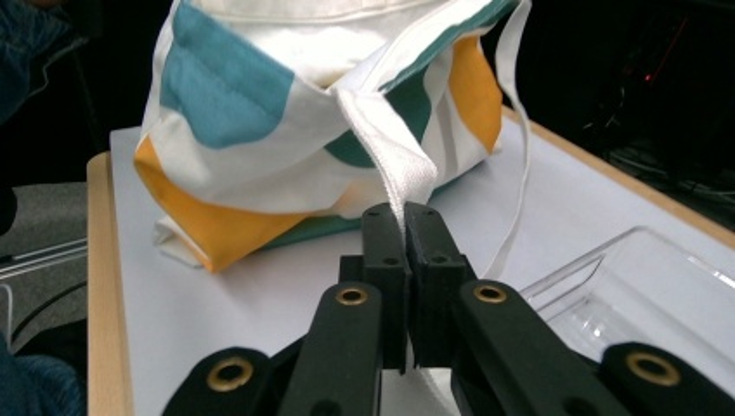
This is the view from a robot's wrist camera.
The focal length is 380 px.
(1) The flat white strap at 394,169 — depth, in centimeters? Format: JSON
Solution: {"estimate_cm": 11.7}
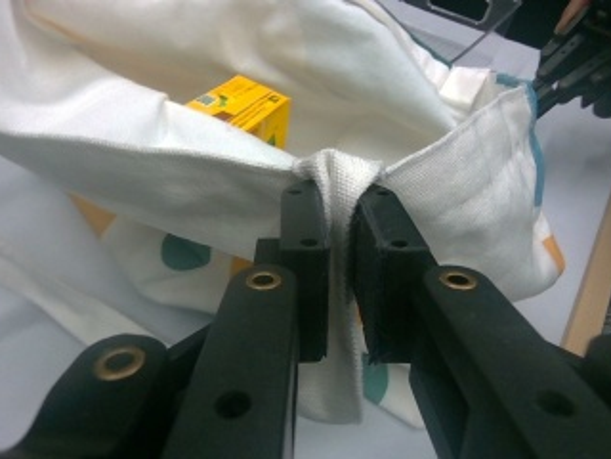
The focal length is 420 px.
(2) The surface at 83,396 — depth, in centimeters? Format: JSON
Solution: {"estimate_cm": 5.4}
